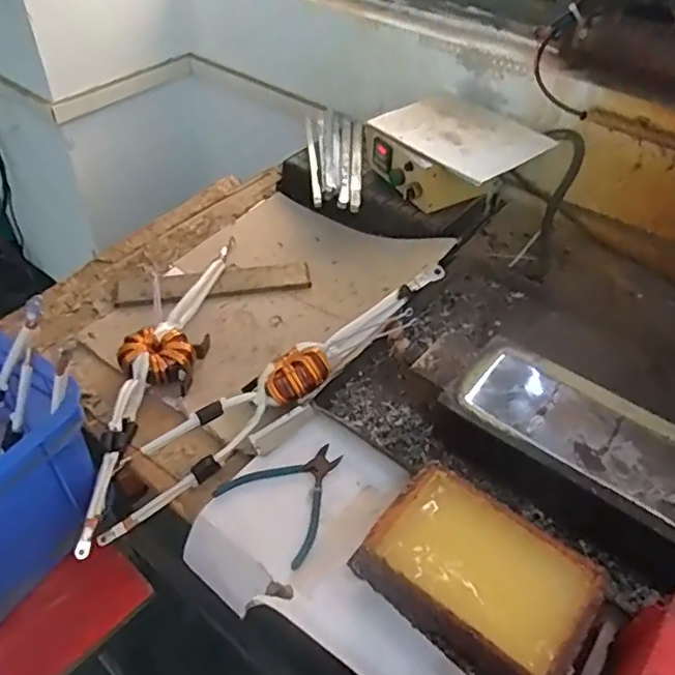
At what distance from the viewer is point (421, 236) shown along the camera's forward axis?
1.010 metres

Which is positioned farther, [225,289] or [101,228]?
[101,228]

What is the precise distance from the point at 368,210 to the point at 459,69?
0.329m

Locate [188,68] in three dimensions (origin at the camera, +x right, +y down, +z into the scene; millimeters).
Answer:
(-364, -659, 1502)

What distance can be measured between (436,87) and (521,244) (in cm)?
36.1

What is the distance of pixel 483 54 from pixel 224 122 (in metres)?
0.746

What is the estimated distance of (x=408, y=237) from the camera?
3.339ft

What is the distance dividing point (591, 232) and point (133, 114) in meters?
1.106

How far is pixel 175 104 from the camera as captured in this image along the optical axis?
1.521m

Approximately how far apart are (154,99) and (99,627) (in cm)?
124.3

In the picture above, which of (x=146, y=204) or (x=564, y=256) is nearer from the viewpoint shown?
(x=564, y=256)

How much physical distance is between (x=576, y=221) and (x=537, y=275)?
6.12 inches

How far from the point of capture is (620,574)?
0.634 m

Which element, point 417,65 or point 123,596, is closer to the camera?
point 123,596

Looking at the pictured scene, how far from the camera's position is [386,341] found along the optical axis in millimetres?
819

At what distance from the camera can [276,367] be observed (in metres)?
0.770

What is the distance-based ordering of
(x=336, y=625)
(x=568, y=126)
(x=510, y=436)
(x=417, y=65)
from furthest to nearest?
(x=417, y=65) → (x=568, y=126) → (x=510, y=436) → (x=336, y=625)

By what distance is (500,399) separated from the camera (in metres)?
0.690

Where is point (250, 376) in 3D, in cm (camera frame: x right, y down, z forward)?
(-12.1, 5.4, 84.6)

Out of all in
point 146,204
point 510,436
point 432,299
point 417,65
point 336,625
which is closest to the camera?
point 336,625

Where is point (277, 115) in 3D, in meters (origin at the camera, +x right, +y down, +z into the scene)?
(-0.155, -0.579, 1.598)

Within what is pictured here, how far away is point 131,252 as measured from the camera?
1023mm

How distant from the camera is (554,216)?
1038 millimetres
